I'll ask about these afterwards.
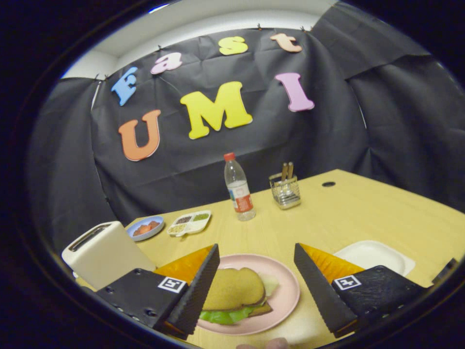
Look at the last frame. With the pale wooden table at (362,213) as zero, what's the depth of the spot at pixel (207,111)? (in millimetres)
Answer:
about 542 millimeters
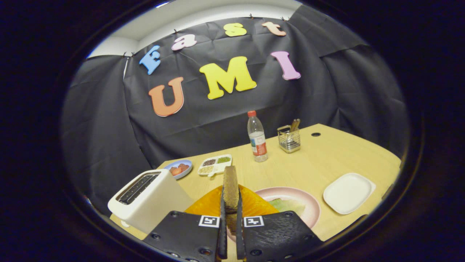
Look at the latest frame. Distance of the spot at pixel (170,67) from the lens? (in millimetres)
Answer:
about 697 millimeters
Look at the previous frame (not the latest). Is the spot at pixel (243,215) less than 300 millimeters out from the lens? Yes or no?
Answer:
no
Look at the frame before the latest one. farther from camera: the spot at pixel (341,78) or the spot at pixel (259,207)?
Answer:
the spot at pixel (341,78)
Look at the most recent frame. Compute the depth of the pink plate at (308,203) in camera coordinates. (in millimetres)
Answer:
about 169 millimeters
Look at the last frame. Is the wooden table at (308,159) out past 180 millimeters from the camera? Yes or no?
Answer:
yes
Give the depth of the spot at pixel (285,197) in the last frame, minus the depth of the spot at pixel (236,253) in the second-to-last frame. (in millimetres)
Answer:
-86 millimeters
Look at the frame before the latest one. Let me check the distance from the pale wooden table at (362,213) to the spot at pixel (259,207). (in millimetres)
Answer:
about 353 millimeters
